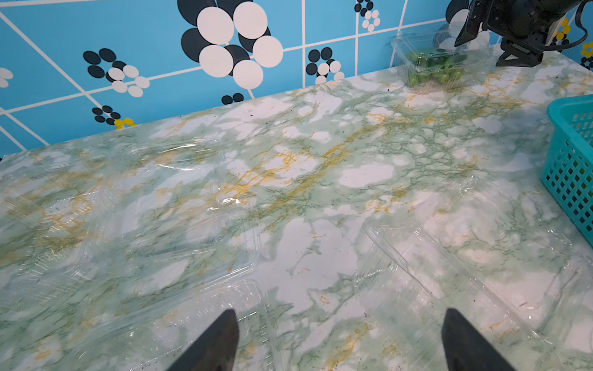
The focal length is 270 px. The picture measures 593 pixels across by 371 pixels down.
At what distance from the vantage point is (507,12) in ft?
1.083

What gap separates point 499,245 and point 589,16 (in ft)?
2.029

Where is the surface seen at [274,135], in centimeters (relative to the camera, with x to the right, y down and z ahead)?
(-3.3, -8.3, 46.7)

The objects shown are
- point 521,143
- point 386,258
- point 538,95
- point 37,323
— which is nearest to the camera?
point 386,258

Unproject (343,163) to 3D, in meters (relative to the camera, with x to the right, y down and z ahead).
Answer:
(0.077, -0.034, 0.409)

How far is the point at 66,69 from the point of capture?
46.0cm

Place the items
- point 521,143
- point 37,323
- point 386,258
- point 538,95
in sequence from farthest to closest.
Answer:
point 538,95, point 521,143, point 37,323, point 386,258

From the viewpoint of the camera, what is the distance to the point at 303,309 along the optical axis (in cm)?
29.8

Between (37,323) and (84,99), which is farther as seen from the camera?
(84,99)

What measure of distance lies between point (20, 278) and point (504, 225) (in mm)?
599

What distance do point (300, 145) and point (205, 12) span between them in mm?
250

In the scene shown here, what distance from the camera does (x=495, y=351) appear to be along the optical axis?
0.069 meters

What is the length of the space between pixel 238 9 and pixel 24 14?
0.276 meters

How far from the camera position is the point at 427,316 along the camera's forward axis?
27.0 cm

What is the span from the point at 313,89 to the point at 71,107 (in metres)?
0.416

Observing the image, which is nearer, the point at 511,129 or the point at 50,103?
the point at 511,129

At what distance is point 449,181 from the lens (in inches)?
14.17

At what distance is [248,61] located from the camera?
50.7cm

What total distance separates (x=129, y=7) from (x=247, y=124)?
0.224 meters

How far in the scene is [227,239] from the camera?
364mm

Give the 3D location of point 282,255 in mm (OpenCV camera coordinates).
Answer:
(-13, 80, 338)

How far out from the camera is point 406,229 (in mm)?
329
